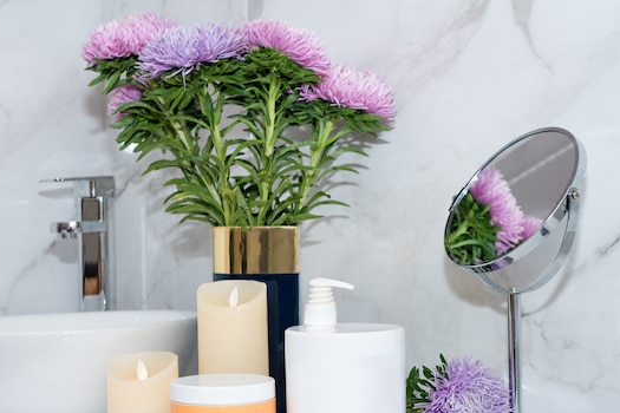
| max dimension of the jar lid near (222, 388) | 0.09 m. |
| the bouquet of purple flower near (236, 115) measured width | 0.30 m. |
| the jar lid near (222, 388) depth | 1.23 m. |
